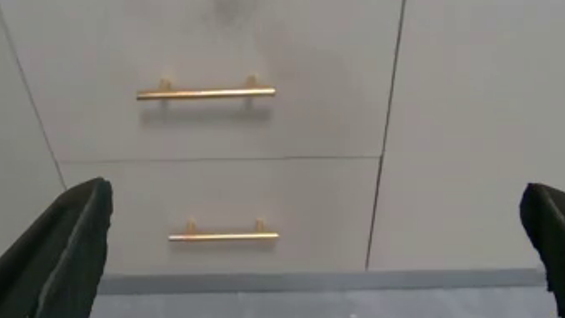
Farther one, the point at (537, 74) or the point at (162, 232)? the point at (162, 232)
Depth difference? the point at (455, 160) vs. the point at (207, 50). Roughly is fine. 116 mm
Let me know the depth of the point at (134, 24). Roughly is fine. 610 mm
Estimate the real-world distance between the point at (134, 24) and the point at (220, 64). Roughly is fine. 105 mm
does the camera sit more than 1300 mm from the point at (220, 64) no
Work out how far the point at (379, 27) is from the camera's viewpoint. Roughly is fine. 634 mm
